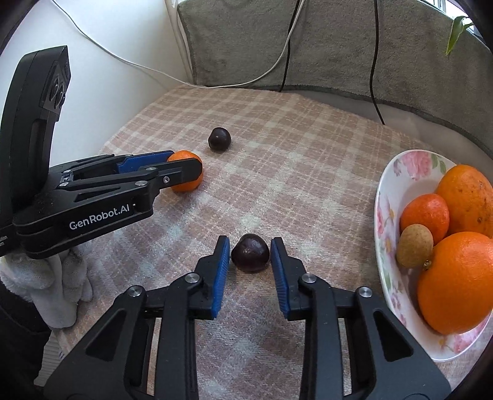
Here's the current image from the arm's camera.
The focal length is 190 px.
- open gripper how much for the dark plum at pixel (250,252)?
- About 24mm.
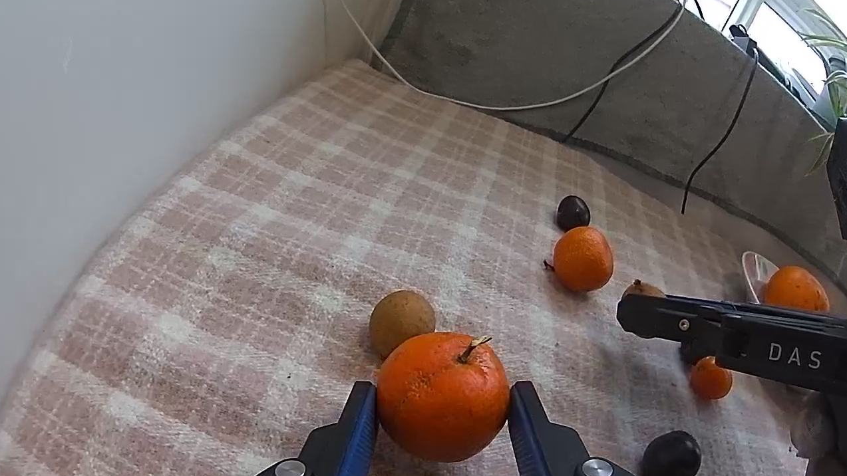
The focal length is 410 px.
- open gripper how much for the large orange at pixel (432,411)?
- About 38mm.
